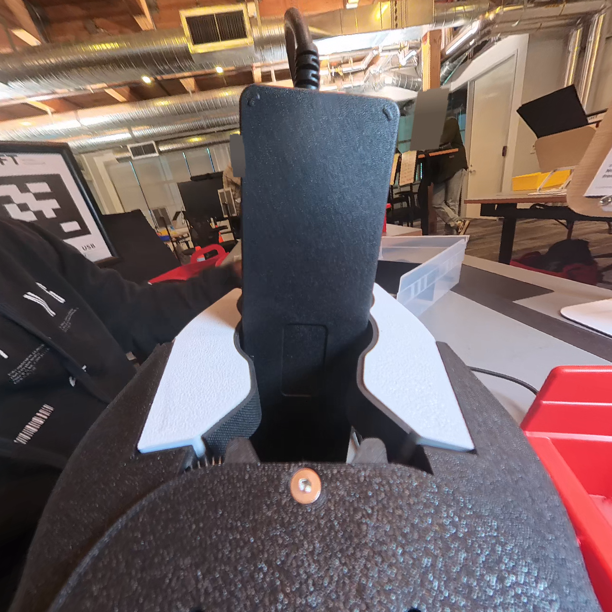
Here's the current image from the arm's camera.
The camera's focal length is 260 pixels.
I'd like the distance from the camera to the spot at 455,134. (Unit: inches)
Somewhere near 122.7 in.
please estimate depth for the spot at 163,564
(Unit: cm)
It's 4.0 cm away.
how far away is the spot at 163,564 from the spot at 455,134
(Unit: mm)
About 4158 mm.
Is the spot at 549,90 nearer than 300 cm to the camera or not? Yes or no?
No
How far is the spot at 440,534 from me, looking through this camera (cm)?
Roughly 4.3 cm from the viewpoint.
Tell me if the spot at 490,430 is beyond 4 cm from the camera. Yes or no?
Yes
